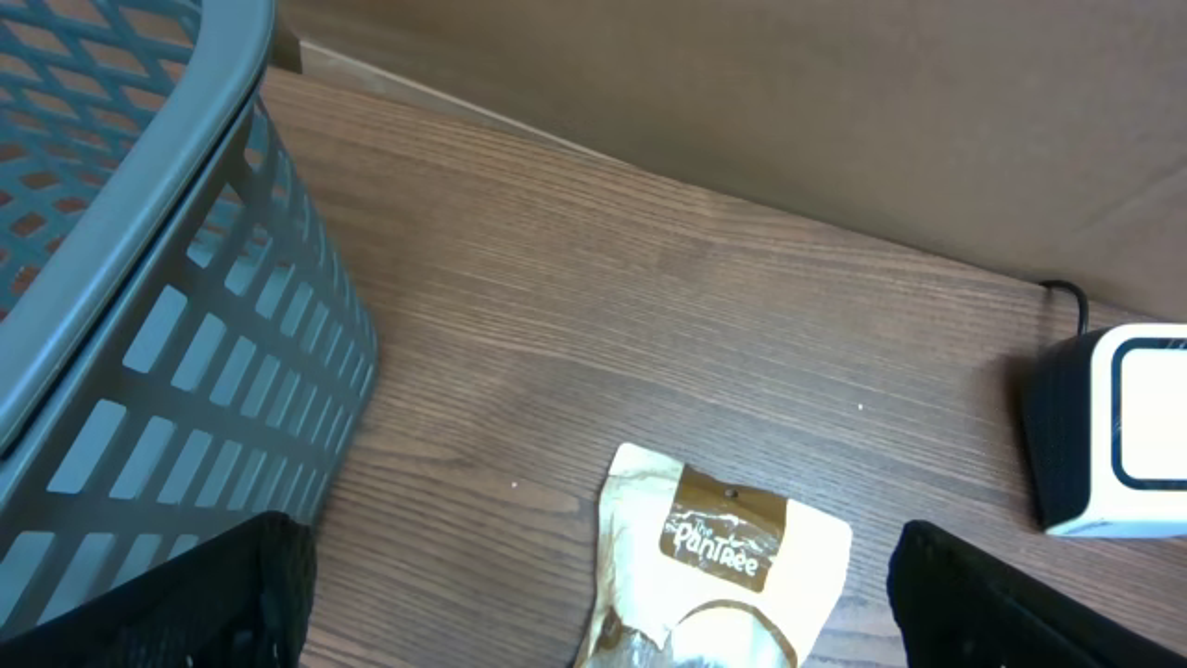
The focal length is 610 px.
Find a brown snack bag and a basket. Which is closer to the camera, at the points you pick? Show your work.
Brown snack bag: pixel (724, 557), depth ≈ 35.7 cm
Basket: pixel (188, 333), depth ≈ 18.7 cm
Depths: 18.7 < 35.7
Closer: basket
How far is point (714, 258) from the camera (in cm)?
45.5
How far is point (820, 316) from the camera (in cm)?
43.9
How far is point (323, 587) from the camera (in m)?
0.369
